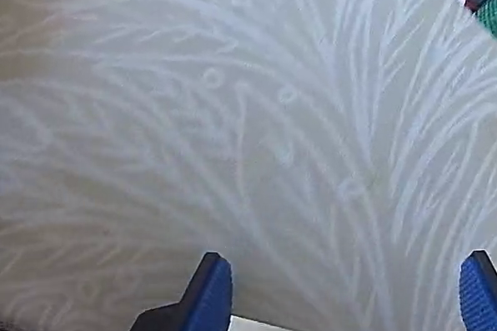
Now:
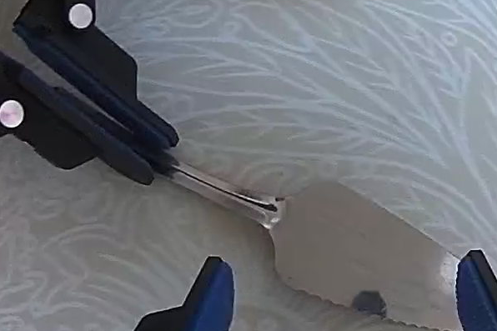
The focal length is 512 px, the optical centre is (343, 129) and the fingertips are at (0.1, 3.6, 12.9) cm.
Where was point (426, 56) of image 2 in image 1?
[184, 111]
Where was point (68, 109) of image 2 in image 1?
out of view
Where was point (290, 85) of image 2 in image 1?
[32, 197]
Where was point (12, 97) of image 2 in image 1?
out of view
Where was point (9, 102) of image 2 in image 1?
out of view
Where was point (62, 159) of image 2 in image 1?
out of view
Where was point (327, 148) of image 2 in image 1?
[84, 266]
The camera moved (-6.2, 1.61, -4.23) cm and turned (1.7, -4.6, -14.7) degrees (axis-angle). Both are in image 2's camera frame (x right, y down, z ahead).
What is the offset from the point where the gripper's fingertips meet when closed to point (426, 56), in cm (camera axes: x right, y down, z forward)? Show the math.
Same point in image 1: (184, 111)
Lens distortion: small
Without the rotation = (184, 111) rotated by (-1.7, 4.6, 14.7) degrees = (235, 93)
Shift in x = 235 - 426 = -191 px
Pixels from centre = 235 - 343 = -108 px
Depth = (focal length × move right - pixels from centre × move ahead) / shift = (512 × (-6.2) - (-108) × (-4.23)) / (-191) = (-3174.4 - 456.84) / (-191) = -3631.24 / (-191) = 19.0 cm
Right of the camera = (x - centre x) × depth / focal length = (426 - 343) × 19.0 / 512 = 3.1 cm
Down from the camera = (y - centre y) × depth / focal length = (56 - 129) × 19.0 / 512 = -2.7 cm
From the fingertips = (right, down, depth) - fingertips = (3.1, -2.7, 19.0) - (0.1, 3.6, 12.9) = (3.0, -6.3, 6.1) cm
If I closed now, would that point be between the fingertips? no
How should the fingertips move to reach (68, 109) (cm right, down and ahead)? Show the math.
Same point in image 1: out of view, so can't triangulate
Depth ≈ 12.3 cm
Right of the camera ≈ -7.4 cm
Down from the camera ≈ -0.5 cm
From the fingertips = (right, down, depth) - fingertips = (-7.4, -0.5, 12.3) - (0.1, 3.6, 12.9) = (-7.5, -4.1, -0.6) cm
If I closed now, would that point be between the fingertips? no
